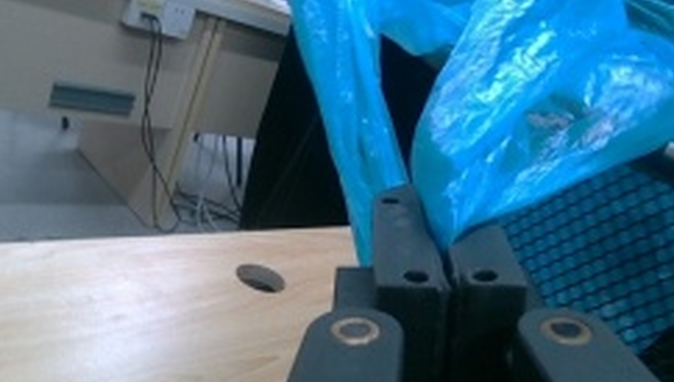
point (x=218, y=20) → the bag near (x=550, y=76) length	1609 millimeters
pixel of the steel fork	Not in frame
